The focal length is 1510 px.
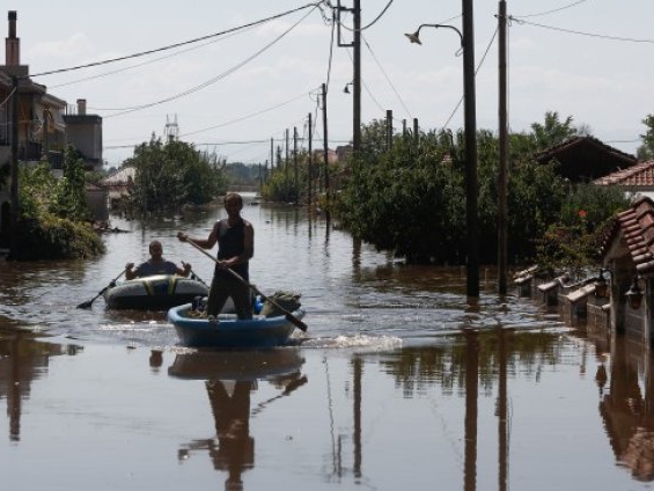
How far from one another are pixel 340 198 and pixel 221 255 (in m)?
26.5

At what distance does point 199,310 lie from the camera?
72.7 feet

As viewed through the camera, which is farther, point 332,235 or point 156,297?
point 332,235

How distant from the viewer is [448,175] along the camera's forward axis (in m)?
41.1

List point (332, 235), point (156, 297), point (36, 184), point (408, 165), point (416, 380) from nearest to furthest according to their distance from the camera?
point (416, 380), point (156, 297), point (408, 165), point (36, 184), point (332, 235)

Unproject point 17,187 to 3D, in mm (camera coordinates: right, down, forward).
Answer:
(-9043, -1711, 43931)

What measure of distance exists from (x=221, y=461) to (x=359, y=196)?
31.2 metres

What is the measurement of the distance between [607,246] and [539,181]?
1887 cm

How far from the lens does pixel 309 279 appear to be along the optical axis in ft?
120

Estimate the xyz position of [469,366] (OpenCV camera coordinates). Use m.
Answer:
(1.77, 1.50, 18.75)

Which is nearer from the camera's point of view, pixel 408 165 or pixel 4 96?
pixel 408 165

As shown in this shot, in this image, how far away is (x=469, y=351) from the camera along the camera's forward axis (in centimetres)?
2049

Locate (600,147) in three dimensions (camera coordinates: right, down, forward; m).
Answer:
(9.41, -3.37, 52.16)

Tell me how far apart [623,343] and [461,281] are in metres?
14.3

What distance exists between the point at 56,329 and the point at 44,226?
69.9 ft

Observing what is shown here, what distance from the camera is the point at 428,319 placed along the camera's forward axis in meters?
25.5

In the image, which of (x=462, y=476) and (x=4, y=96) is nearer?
(x=462, y=476)

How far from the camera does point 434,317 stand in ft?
84.3

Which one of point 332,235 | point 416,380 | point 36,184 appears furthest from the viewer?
point 332,235

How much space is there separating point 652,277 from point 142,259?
27966 mm

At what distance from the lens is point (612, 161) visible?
172ft

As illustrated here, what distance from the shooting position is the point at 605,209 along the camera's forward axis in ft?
126

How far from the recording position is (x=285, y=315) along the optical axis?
67.5 feet
